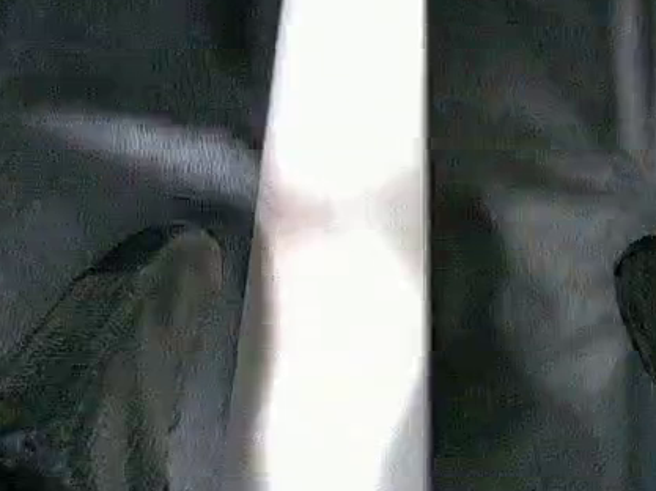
Measured from the camera, pixel (244, 282) is 0.152 m away.
In the comparison between pixel (120, 217) and pixel (18, 485), the closer to the camera is pixel (18, 485).
From the viewpoint of this photo, pixel (433, 313) is 0.155 m away.
Of pixel (74, 405) and pixel (8, 265), the more distant from the viewpoint is pixel (8, 265).
Seen from the camera, pixel (74, 441) lies at a depth of 0.065 m.
Going straight from pixel (244, 282) to pixel (8, 265) covers 0.053 m.
